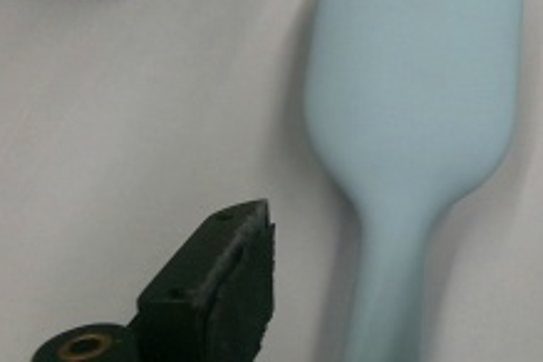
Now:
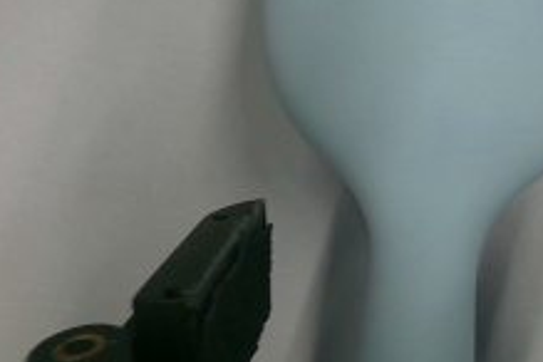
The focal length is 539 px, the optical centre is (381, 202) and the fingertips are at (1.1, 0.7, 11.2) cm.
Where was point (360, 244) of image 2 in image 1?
[356, 249]
